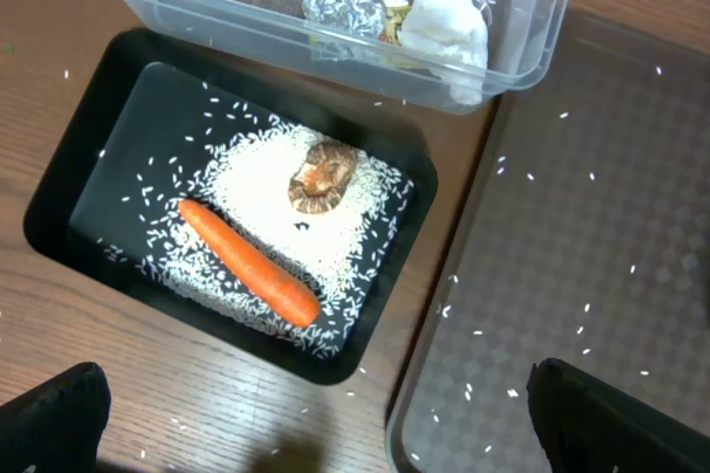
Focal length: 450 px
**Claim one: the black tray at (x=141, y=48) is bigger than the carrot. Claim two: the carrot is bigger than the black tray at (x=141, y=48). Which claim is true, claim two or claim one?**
claim one

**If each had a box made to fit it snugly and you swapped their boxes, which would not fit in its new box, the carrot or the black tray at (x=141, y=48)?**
the black tray

